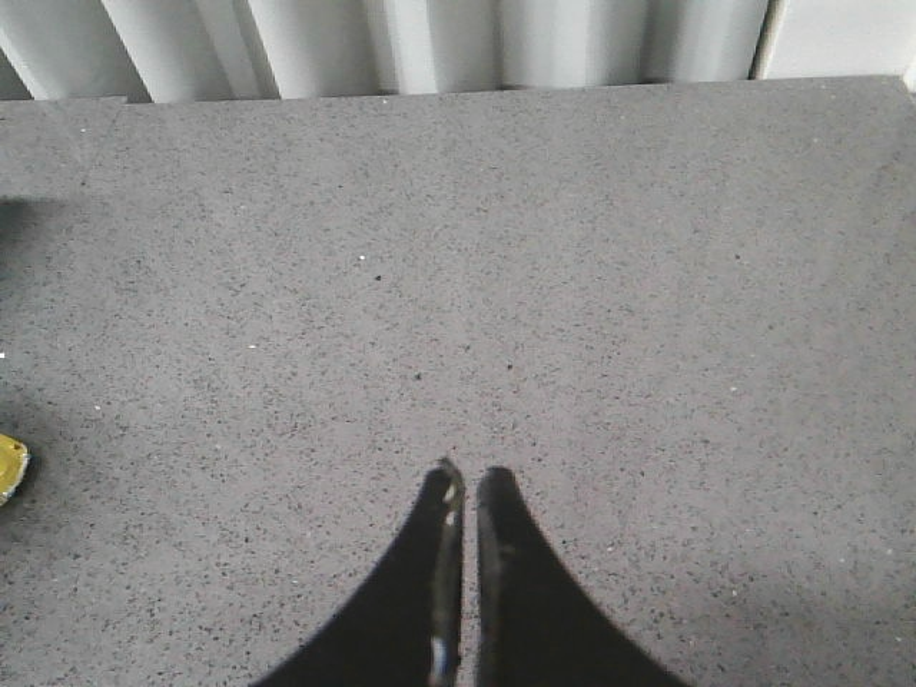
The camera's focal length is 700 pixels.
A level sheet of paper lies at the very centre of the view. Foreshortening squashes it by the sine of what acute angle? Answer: approx. 55°
